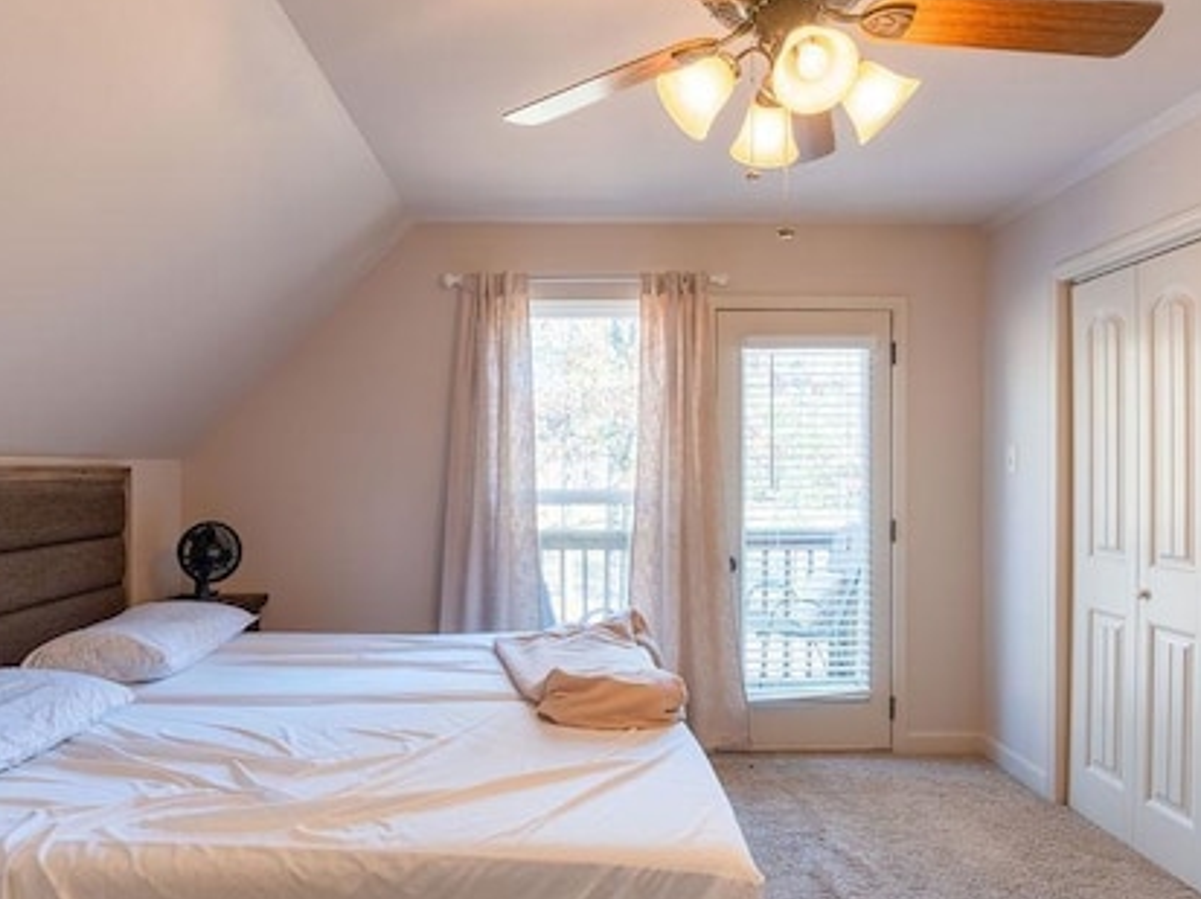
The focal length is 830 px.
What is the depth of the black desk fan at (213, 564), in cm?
351.6
